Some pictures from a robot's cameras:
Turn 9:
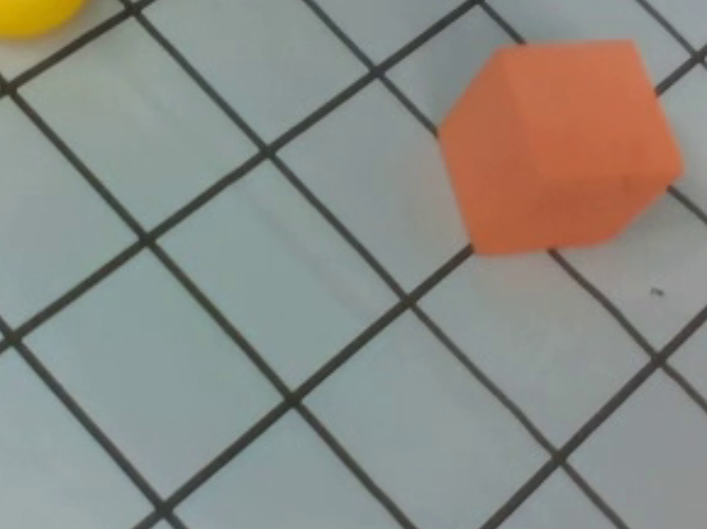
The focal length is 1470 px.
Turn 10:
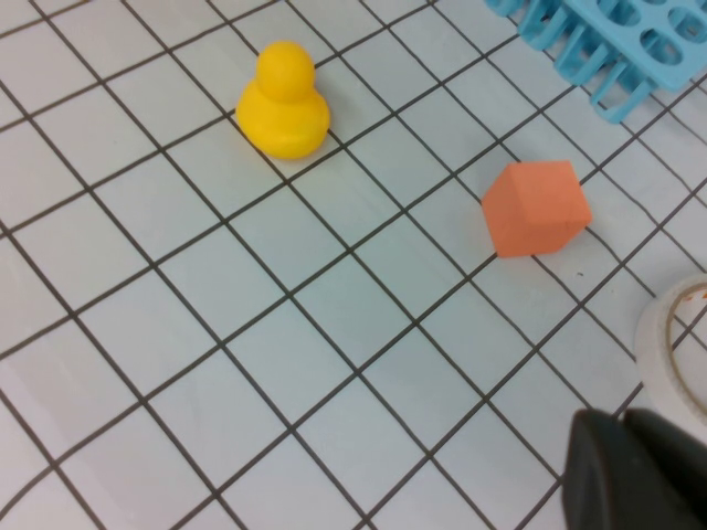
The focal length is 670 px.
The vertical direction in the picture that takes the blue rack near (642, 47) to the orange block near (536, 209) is down.
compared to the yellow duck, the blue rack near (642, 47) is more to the right in this shot.
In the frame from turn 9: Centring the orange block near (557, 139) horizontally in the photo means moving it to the left.
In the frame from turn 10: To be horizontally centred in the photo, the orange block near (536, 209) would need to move left.
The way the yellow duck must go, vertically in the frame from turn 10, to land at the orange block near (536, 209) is down.
